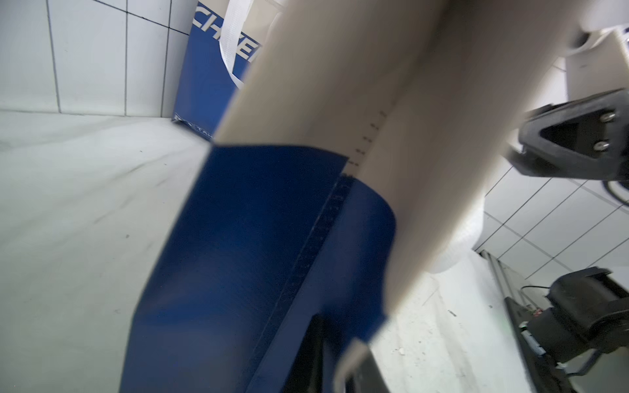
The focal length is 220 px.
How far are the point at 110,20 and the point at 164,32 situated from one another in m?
0.07

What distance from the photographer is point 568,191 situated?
530 mm

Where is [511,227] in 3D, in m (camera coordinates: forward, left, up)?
(0.600, -0.503, -0.077)

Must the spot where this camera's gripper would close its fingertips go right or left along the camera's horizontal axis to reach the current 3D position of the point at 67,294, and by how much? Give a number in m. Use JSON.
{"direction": "left", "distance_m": 0.184}

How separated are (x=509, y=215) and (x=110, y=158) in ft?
2.73

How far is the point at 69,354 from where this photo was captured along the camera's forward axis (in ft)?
0.45

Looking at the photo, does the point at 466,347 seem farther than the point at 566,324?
No

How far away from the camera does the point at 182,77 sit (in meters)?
0.36

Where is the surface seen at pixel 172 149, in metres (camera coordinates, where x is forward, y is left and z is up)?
(0.336, 0.234, 0.068)

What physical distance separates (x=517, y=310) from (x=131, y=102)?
0.80 m

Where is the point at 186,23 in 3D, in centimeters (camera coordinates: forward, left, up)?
(38.5, 24.5, 28.5)

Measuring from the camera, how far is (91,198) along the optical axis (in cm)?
21.9

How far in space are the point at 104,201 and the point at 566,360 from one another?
67.8 cm

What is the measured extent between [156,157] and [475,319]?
21.27 inches

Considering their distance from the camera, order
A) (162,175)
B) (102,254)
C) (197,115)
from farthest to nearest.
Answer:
(197,115)
(162,175)
(102,254)

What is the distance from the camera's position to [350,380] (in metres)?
0.06

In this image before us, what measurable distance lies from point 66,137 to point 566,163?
517 millimetres

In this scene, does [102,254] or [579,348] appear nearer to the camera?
[102,254]

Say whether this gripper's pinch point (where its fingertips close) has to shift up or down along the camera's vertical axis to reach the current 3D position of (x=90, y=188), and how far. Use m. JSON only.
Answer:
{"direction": "up", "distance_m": 0.059}

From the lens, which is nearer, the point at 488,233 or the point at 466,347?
the point at 466,347

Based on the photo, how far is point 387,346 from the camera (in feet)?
0.81

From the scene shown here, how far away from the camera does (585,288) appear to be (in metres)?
0.33

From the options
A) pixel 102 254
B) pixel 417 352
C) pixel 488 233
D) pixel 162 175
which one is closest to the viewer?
pixel 102 254

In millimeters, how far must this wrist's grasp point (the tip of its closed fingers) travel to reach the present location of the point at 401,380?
195

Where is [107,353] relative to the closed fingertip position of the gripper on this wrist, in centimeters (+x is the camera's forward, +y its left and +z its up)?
(4.9, 14.3, -4.5)

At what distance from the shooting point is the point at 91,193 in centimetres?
22.3

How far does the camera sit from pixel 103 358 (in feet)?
0.46
